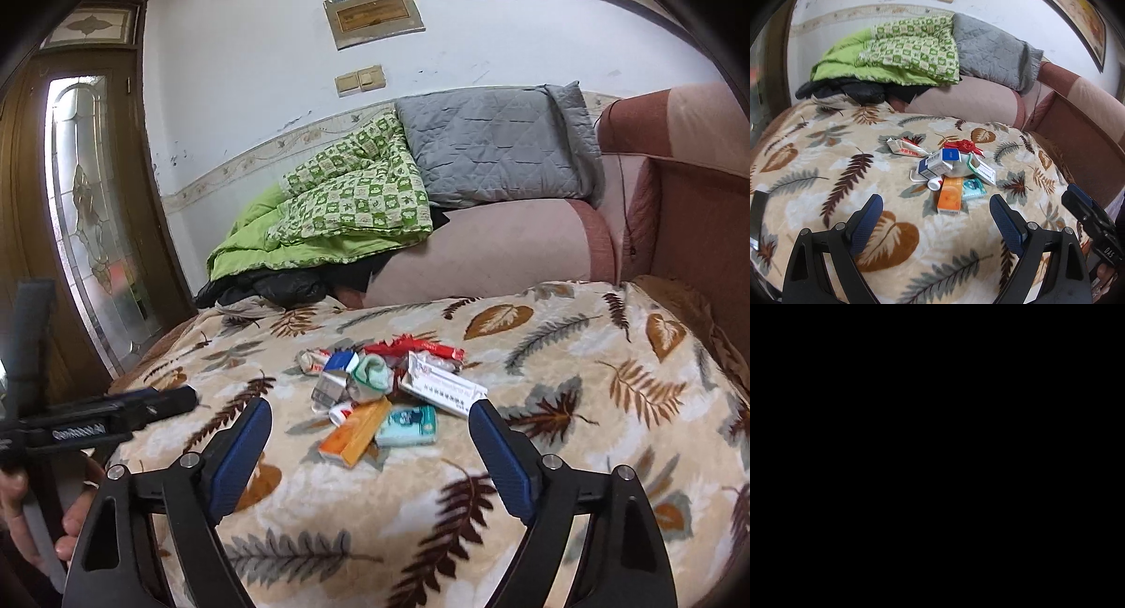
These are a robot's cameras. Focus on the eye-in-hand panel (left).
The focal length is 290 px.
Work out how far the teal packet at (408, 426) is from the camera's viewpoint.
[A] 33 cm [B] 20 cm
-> [A]
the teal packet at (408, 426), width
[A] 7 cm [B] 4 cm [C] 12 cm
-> [A]
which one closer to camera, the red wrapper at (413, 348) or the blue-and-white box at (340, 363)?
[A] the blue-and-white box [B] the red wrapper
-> [A]
